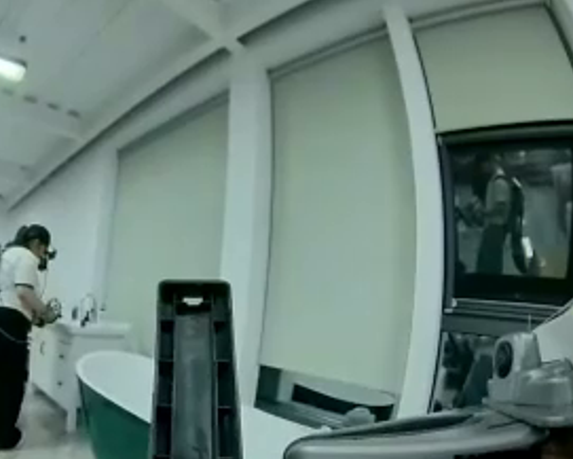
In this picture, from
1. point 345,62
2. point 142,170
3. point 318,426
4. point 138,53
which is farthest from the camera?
point 142,170

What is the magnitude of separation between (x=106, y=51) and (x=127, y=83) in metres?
0.424

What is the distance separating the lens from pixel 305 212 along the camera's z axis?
187.7 cm

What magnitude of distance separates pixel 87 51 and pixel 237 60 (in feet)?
3.843

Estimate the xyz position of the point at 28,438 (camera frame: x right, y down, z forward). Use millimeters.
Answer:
(-1491, 1288, 1225)

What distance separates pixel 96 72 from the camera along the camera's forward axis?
2.363 m

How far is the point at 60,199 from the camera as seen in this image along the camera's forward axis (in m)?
3.251

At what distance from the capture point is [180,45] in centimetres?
229.3

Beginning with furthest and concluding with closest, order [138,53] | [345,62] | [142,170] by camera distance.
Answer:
[142,170] > [138,53] > [345,62]

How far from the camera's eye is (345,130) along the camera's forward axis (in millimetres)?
1880

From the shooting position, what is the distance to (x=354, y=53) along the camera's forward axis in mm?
1960

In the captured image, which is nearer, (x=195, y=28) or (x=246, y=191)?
(x=246, y=191)

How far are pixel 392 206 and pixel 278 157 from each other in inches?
28.68

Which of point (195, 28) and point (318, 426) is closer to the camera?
point (318, 426)

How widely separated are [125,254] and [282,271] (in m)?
1.529

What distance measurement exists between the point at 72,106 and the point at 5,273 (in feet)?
7.054

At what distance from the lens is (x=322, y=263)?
5.789 feet

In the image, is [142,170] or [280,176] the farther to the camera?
[142,170]

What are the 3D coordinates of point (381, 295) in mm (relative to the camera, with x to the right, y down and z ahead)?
(456, 291, 1596)

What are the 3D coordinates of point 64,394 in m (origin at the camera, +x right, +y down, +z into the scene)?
(-1.467, 1.137, 1.630)

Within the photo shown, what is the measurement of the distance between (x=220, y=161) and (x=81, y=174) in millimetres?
1927

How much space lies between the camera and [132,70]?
2.461 metres

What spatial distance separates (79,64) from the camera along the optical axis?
220.6 cm
